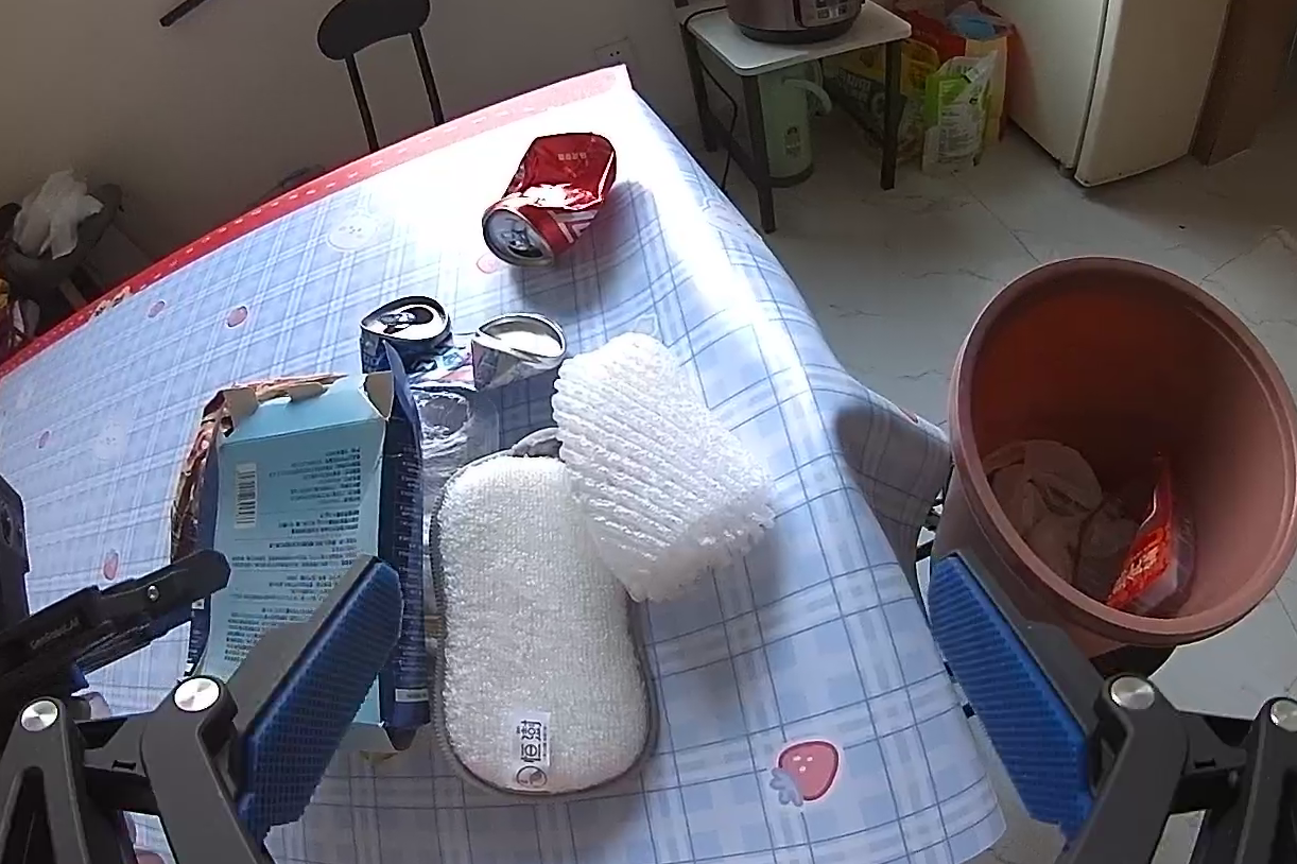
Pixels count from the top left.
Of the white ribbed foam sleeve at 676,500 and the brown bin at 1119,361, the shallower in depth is the white ribbed foam sleeve.
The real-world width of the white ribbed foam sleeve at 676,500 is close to 6.7 cm.
